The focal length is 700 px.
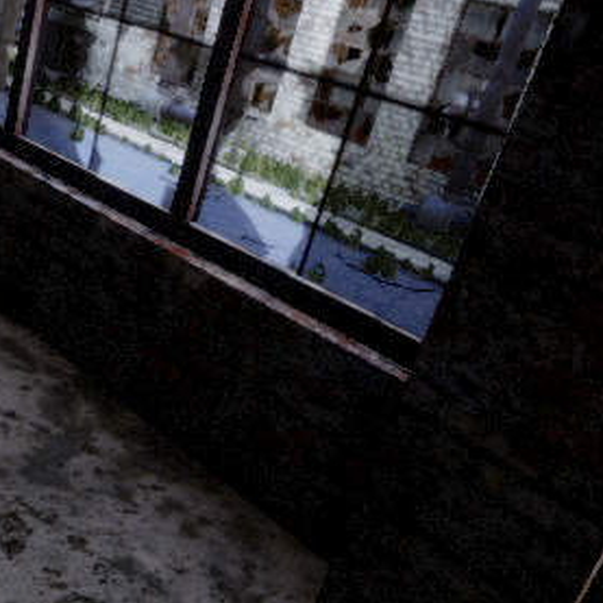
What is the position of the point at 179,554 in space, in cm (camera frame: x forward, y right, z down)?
(210, -39, 79)

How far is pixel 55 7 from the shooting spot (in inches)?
1249

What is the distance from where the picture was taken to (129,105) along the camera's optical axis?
87.8 feet

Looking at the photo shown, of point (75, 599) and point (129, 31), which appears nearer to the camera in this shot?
point (75, 599)

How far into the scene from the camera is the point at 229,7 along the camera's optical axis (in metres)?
2.63

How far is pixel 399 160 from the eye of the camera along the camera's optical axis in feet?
78.2

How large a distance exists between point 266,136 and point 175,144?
488cm

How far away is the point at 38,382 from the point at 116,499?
2.68 feet

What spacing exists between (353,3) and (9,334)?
4168 cm

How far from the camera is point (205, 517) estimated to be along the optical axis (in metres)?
2.32

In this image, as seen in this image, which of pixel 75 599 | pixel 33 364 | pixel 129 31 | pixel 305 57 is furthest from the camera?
pixel 129 31

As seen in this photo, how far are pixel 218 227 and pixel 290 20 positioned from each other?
1098 inches

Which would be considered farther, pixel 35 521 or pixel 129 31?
pixel 129 31

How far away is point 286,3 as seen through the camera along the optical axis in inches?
1451

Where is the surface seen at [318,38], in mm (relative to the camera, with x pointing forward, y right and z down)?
(25550, 484, -9317)

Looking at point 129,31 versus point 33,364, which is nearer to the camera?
point 33,364

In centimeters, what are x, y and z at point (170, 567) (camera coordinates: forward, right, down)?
(203, -40, 80)

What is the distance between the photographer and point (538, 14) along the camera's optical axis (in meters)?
21.3

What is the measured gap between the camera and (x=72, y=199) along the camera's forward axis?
303cm

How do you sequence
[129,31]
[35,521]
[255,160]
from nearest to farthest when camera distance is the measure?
[35,521] < [255,160] < [129,31]

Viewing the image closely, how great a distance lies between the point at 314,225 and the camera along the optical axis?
1633 centimetres

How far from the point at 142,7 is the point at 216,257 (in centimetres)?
3147

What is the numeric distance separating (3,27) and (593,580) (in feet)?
79.9
